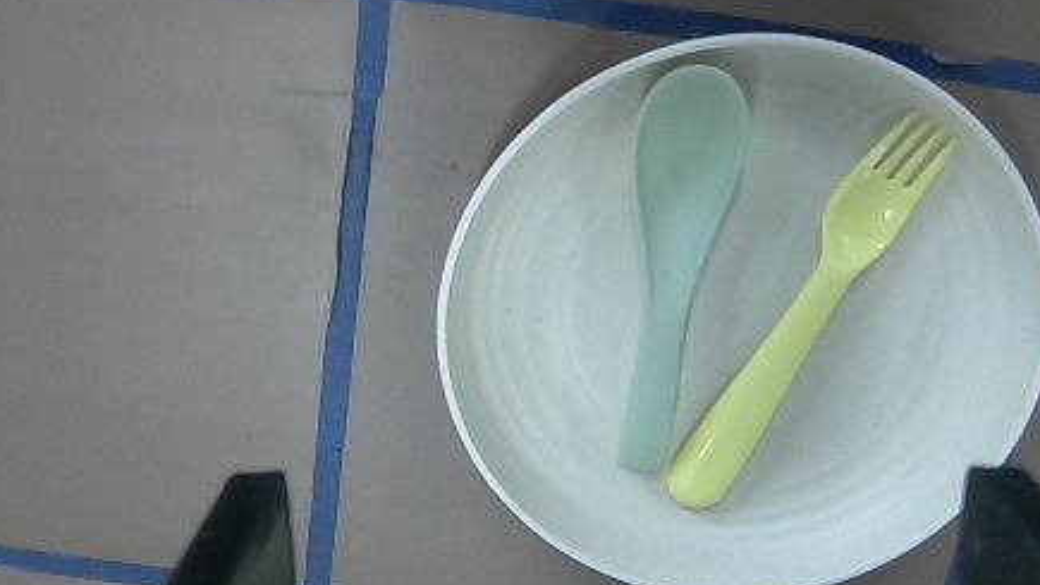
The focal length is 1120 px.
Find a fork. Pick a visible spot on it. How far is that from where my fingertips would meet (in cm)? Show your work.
Where the fingertips would meet: at (623, 499), depth ≈ 15.9 cm
Fork: at (876, 196), depth ≈ 36.3 cm
Forward = object depth - fingertip depth = 36.3 - 15.9 = 20.4 cm
Right of the fingertips ≈ 9.7 cm
Down from the fingertips ≈ -4.9 cm
Distance = √(forward² + right² + down²) = √(20.4² + 9.7² + (-4.9)²) = 23.1 cm
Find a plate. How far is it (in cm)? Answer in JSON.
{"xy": [914, 392], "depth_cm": 39.6}
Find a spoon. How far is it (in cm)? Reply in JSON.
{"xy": [692, 130], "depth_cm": 36.6}
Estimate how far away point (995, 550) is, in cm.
13.2
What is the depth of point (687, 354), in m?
0.395
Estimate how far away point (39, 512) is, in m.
0.418
